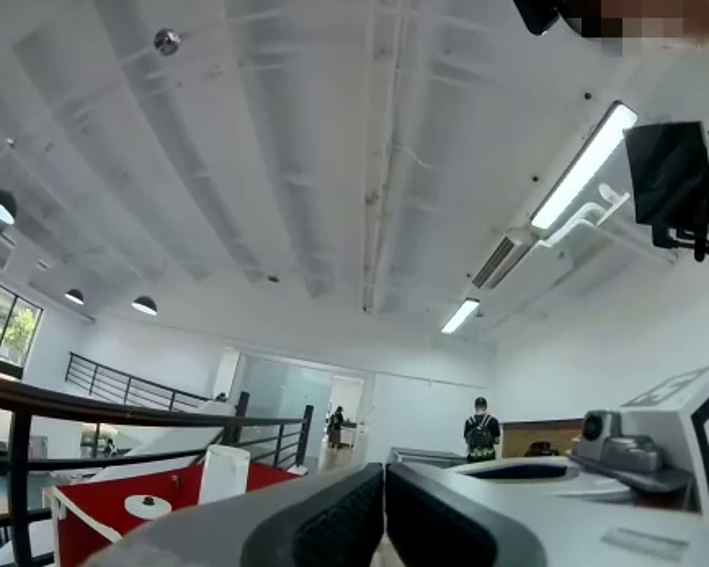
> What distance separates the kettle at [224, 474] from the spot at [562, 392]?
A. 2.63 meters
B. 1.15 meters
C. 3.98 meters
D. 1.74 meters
C
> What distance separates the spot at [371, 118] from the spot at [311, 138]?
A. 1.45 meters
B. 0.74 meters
B
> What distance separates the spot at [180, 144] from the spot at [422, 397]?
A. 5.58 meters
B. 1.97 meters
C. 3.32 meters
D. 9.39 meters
A
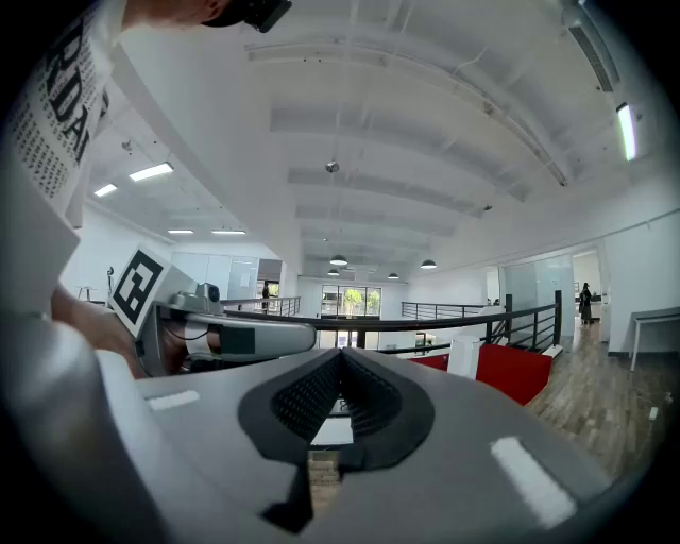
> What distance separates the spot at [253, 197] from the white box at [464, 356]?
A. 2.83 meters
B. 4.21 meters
A
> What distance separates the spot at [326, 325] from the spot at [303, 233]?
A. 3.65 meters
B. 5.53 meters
B
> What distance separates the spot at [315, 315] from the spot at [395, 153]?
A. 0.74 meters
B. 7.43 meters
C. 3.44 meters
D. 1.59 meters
B
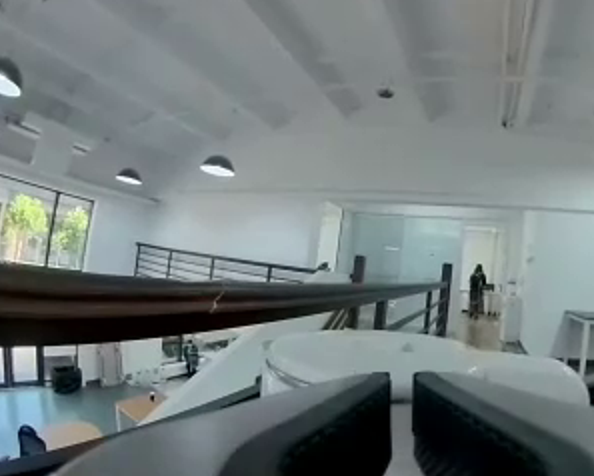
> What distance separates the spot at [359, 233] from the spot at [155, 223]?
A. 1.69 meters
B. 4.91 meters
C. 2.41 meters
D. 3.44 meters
B
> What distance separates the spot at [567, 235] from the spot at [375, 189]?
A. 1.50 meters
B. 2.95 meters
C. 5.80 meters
B
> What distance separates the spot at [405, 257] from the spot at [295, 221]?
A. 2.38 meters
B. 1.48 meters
A
